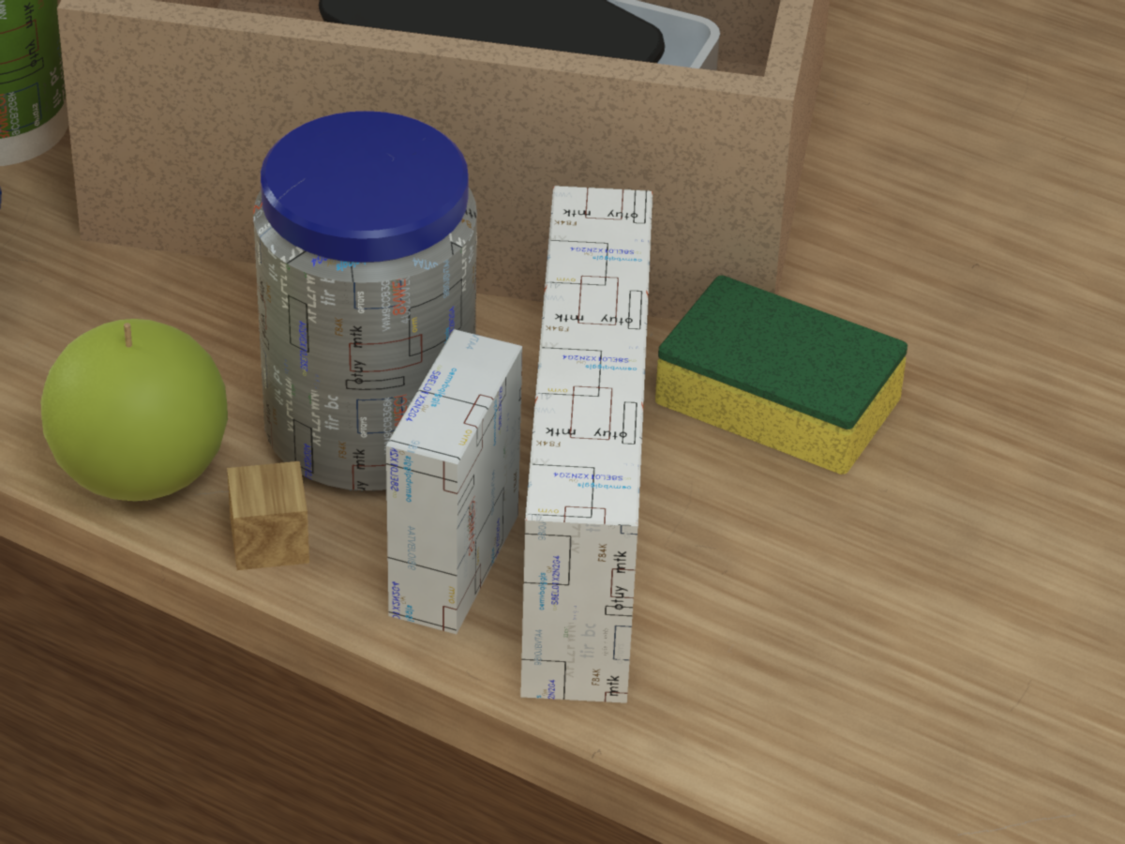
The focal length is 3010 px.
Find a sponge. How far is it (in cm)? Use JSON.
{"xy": [781, 373], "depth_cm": 119.9}
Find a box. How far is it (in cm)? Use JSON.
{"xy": [587, 447], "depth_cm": 107.3}
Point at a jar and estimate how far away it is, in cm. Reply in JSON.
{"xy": [357, 284], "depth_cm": 110.8}
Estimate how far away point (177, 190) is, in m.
1.270
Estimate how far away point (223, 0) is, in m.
1.431
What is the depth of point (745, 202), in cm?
122.2
